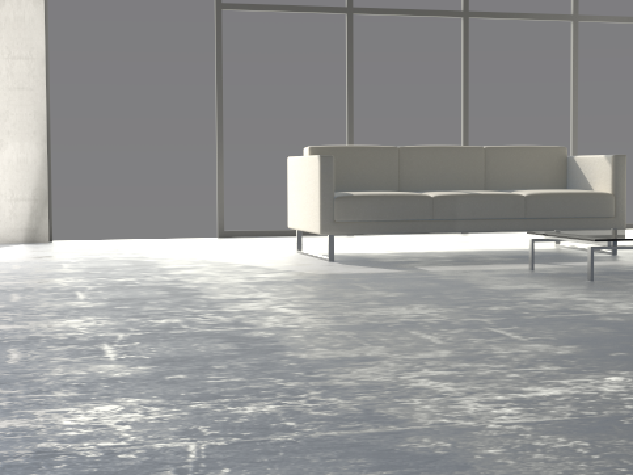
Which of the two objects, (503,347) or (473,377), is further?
(503,347)

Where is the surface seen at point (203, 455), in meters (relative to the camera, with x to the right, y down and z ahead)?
(-0.20, 0.38, 2.05)

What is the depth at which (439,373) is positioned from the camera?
9.40 ft

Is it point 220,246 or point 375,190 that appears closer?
point 375,190

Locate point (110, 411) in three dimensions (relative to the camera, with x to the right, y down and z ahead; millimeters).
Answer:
(-431, 364, 2442)

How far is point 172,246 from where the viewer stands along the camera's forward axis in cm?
792

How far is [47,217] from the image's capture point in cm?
837

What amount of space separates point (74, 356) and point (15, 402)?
63 centimetres

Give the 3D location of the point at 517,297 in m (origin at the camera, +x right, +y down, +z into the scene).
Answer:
(0.79, 0.24, 4.58)

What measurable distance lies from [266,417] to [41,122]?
6.35m

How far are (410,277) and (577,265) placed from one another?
111 cm

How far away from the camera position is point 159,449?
210 cm

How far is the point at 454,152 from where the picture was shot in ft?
23.6

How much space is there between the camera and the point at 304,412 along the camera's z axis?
2412 mm

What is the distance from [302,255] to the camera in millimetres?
6972

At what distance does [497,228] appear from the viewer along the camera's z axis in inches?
263

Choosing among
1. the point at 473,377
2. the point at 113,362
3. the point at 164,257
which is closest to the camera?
the point at 473,377

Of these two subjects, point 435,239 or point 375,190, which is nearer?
point 375,190

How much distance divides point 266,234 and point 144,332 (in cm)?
531

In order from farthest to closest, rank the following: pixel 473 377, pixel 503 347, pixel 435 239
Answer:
pixel 435 239 → pixel 503 347 → pixel 473 377

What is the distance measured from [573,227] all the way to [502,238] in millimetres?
1826

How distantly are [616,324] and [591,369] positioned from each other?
88 cm

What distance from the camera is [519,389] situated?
2.65 m
